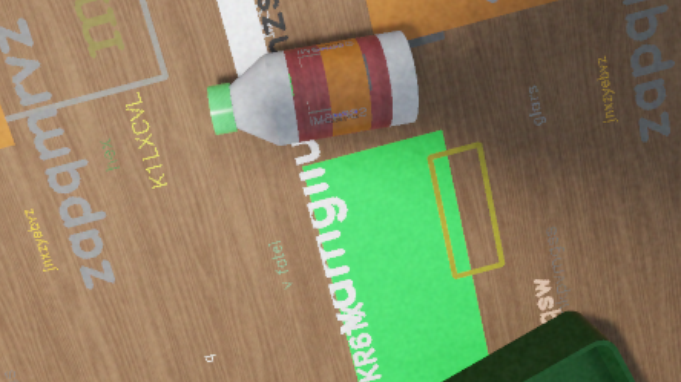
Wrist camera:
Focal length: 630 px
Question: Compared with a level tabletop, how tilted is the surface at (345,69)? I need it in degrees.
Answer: 29 degrees

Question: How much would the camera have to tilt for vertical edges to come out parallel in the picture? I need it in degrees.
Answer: 72 degrees

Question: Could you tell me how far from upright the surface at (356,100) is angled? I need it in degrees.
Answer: 81 degrees

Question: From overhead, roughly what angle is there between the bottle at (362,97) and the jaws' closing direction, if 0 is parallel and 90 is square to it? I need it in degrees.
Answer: 9 degrees

